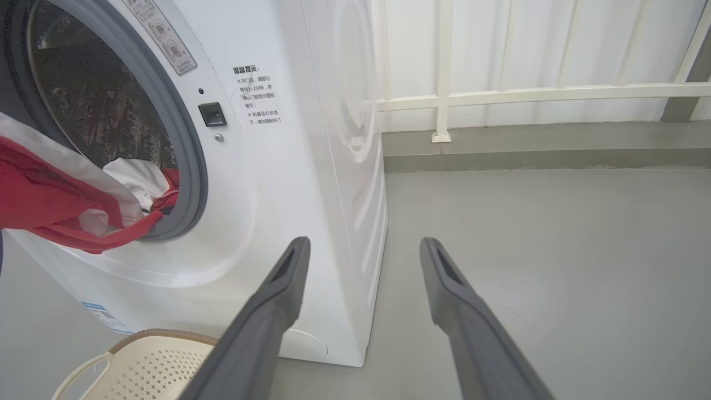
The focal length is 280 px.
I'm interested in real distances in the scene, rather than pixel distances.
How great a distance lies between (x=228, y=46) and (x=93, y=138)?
491mm

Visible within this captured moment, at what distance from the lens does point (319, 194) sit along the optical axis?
28.1 centimetres

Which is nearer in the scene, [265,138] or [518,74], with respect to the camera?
[265,138]

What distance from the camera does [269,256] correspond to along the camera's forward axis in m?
0.342

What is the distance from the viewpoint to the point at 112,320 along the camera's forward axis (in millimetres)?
561

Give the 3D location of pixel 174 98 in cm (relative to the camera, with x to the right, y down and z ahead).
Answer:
(-17.6, -9.9, 27.4)

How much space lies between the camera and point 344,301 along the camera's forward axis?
369 mm

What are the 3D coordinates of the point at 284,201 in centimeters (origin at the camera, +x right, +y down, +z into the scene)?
(-7.5, 0.2, 29.0)

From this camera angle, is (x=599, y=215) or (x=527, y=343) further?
(x=599, y=215)

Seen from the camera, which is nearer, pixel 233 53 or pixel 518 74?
pixel 233 53

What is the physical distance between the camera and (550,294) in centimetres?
57.8

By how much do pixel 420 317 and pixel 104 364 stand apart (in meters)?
0.661

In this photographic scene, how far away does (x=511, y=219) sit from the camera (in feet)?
2.639

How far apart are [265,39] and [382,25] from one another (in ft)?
3.300

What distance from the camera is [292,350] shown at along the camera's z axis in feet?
1.581

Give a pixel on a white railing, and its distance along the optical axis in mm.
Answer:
[503, 95], 1081 mm

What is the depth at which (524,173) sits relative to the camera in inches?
39.98

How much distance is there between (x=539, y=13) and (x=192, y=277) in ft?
4.116
